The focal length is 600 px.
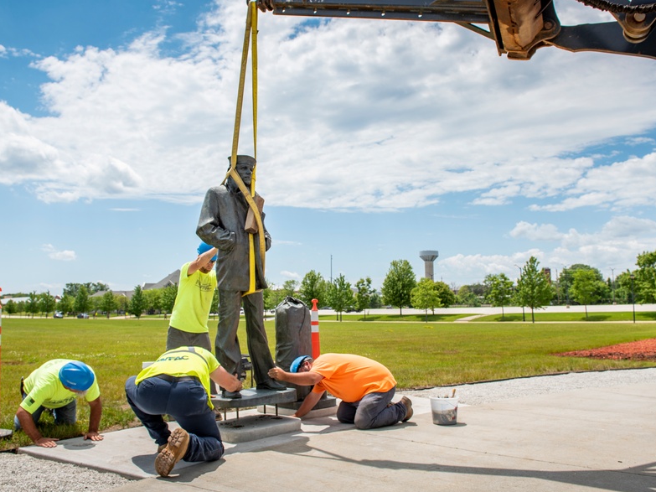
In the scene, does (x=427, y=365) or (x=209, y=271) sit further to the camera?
(x=427, y=365)

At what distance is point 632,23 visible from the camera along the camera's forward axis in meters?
4.03

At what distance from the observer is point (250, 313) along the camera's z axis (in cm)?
641

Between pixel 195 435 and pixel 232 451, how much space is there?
0.65 m

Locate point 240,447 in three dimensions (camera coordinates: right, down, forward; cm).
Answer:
(-79, 181, 540)

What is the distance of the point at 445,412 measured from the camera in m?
6.25

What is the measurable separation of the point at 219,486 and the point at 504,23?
3735mm

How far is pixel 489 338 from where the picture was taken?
27.2m

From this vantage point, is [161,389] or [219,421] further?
[219,421]

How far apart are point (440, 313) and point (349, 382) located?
2920 inches

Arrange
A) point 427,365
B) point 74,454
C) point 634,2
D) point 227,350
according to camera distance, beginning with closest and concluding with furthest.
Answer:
1. point 634,2
2. point 74,454
3. point 227,350
4. point 427,365

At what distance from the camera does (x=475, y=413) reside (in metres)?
6.98

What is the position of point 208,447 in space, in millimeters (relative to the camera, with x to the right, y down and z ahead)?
(-942, 1587, 4725)

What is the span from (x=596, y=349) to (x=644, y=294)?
5402 cm

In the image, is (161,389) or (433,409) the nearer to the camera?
(161,389)

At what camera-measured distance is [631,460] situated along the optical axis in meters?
4.70

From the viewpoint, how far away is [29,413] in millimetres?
5461

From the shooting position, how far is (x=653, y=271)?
205 ft

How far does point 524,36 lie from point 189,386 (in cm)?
359

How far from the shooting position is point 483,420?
653cm

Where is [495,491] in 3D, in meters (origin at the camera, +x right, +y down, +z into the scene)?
(1.09, 1.59, 3.92)

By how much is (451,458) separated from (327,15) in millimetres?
3629

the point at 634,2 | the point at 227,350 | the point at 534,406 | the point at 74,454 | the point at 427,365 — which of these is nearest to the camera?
the point at 634,2
